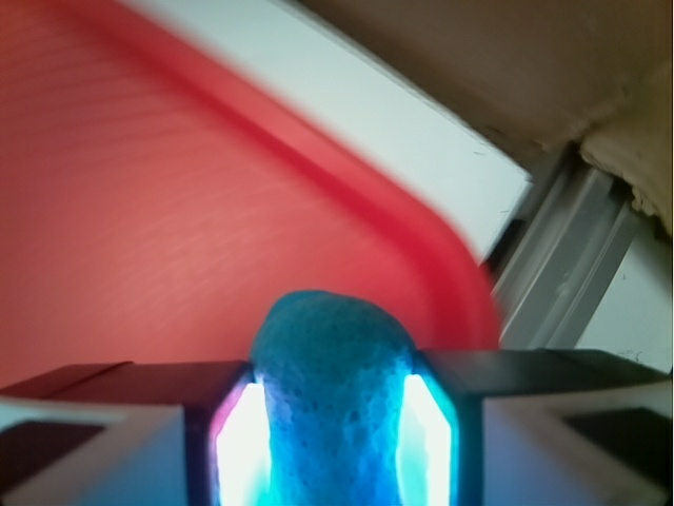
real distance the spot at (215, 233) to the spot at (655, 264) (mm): 191
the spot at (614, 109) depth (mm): 110
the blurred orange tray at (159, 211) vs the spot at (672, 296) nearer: blurred orange tray at (159, 211)
